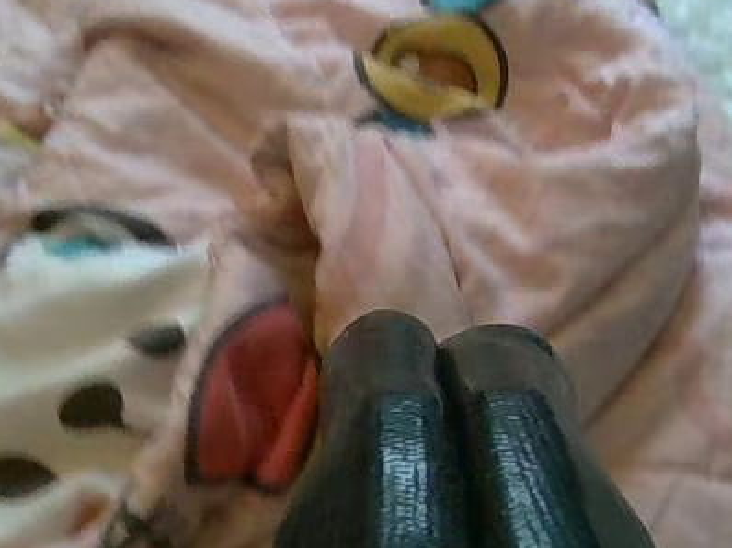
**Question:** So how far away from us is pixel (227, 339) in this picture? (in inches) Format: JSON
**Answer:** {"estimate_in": 8.4}

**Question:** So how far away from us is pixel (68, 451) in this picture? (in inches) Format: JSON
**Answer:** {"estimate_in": 8.3}

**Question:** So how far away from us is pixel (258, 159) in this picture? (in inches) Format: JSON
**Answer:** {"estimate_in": 9.8}

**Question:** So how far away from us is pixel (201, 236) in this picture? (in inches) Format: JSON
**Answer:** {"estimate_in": 10.7}

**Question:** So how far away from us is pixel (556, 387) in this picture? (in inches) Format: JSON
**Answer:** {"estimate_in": 3.0}

